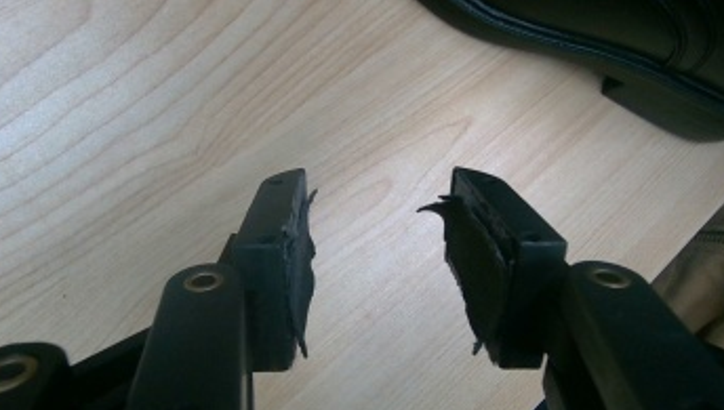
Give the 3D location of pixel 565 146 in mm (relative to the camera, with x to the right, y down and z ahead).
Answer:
(100, -29, 229)

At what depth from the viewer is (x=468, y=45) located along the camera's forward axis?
0.22 m

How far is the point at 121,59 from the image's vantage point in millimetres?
172

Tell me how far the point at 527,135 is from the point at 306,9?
0.386ft

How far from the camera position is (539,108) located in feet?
0.74

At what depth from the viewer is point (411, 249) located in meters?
0.20

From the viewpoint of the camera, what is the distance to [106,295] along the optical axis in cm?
16.5

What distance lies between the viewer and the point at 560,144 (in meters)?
0.23

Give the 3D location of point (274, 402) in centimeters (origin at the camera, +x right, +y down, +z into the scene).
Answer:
(-3.5, 7.9, 18.0)

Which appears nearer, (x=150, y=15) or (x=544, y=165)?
(x=150, y=15)

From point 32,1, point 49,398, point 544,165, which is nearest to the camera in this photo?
point 49,398

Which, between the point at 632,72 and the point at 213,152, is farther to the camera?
the point at 632,72

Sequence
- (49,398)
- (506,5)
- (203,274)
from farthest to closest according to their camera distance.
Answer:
(506,5), (203,274), (49,398)

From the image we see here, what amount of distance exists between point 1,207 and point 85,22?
2.93 inches

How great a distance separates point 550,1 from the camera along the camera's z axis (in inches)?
7.47

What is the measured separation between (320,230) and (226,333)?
126mm

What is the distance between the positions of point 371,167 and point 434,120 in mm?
37

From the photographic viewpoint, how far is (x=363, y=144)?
7.79 inches

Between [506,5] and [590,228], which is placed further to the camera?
[590,228]

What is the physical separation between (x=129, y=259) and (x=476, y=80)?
0.17 m

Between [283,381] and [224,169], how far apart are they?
8.9 centimetres

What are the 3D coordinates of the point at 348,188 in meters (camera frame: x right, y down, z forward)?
(-0.006, -0.007, 0.195)

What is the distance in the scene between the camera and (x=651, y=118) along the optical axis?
0.24 m
